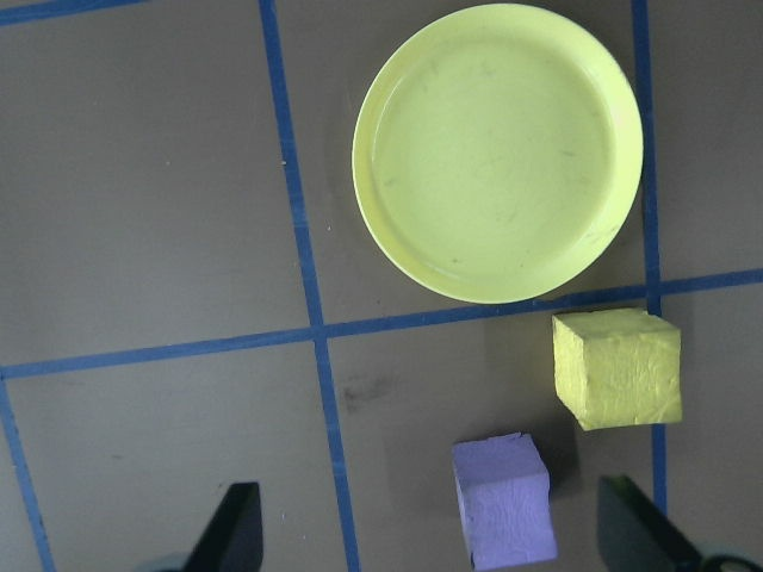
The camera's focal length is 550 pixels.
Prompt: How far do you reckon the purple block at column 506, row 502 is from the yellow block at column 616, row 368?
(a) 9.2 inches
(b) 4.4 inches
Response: b

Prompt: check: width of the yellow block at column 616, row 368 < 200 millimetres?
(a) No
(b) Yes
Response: b

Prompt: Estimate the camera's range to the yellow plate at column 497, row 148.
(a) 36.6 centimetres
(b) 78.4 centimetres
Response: a

